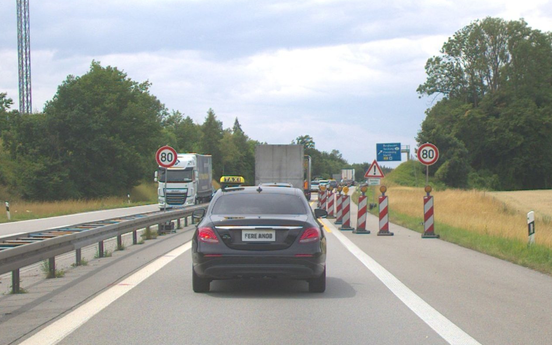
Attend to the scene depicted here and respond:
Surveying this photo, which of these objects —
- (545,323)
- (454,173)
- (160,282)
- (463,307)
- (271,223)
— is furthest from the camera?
(454,173)

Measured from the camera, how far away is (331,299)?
19081mm

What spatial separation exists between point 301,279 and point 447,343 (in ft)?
17.4

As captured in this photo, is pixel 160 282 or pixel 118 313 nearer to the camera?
pixel 118 313

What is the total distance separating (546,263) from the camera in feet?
87.5

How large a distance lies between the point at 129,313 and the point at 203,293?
2990mm

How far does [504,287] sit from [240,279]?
13.8 ft

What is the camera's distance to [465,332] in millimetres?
14928

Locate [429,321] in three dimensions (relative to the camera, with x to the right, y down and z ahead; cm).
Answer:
(166, 160, 1622)

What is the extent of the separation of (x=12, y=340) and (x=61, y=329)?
1.03 metres

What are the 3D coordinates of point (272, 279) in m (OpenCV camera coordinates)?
(-0.05, 1.41, 19.92)

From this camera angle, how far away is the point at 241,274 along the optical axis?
18.9 meters

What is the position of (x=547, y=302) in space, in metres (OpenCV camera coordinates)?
(3.38, 1.61, 18.66)

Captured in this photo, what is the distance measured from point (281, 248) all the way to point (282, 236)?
185mm

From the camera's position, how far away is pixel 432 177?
5151 cm

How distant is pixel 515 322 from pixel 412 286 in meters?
5.28

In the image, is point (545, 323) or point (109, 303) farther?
point (109, 303)

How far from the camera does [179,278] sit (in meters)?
23.2

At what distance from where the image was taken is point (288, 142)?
78127mm

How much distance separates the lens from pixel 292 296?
19.5 meters

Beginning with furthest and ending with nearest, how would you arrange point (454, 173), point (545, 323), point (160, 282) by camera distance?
1. point (454, 173)
2. point (160, 282)
3. point (545, 323)

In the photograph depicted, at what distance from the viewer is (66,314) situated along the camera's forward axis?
16.9m
